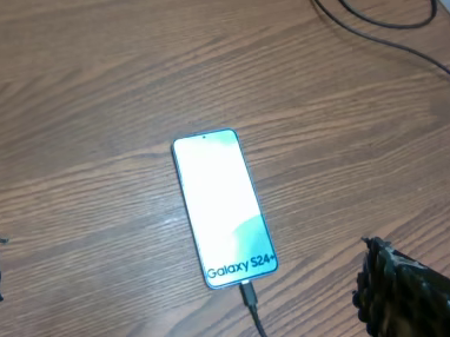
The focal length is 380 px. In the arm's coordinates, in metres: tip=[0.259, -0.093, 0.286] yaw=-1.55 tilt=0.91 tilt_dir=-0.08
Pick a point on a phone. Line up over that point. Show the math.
Phone: at (227, 223)
Going straight down, the gripper lands at: (140, 296)
Offset right in the image ≈ 0.085 m
Offset up in the image ≈ 0.069 m
Image right, in the arm's axes = (cos(yaw), sin(yaw)) = (cos(-1.55), sin(-1.55)) = (0.021, -1.000)
Image up, in the arm's axes = (-sin(yaw), cos(yaw)) = (1.000, 0.021)
Move = offset right · image right + offset up · image up = 0.085 · (0.021, -1.000) + 0.069 · (1.000, 0.021) = (0.071, -0.084) m
New position = tip + move = (0.259, -0.093) + (0.071, -0.084) = (0.330, -0.177) m
Distance to move = √(0.071² + (-0.084)²) = 0.110 m
Lined up before the move (within 0.02 m)? 0.110 ≥ 0.02, so no
